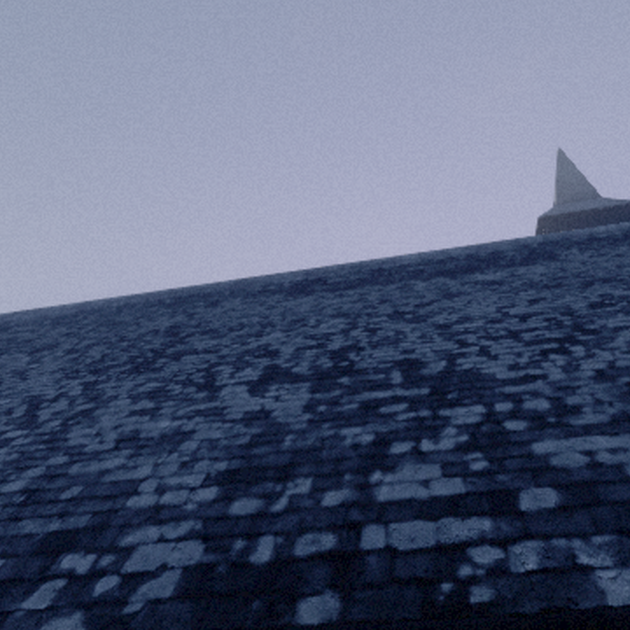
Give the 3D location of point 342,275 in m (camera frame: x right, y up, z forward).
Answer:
(0.66, 0.89, 12.34)

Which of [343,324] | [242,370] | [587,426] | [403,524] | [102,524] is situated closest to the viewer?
[403,524]

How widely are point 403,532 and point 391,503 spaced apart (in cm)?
38

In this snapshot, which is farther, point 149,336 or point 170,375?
point 149,336

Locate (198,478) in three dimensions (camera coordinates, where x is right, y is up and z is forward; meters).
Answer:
(-1.15, -1.67, 6.24)

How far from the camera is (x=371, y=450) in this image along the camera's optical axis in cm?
588

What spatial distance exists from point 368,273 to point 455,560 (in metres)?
8.26

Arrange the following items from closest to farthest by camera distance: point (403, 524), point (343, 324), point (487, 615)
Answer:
point (487, 615) < point (403, 524) < point (343, 324)

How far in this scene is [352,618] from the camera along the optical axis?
4.13m

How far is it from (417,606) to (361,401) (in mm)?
3021

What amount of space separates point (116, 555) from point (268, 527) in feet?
4.51

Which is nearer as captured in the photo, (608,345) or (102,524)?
(102,524)

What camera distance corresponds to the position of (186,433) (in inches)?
283

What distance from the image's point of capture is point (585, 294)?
8588 millimetres

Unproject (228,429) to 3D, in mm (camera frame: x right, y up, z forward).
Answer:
(-970, -1327, 7013)

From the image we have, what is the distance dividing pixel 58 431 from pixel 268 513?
3954 mm

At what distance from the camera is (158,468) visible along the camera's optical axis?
663 cm

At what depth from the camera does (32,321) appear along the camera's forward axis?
46.8 ft

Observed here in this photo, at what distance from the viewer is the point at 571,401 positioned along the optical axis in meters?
5.84

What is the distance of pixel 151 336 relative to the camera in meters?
11.2

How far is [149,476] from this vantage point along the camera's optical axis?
6.51 meters

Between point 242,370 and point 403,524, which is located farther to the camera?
point 242,370

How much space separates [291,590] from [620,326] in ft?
17.9
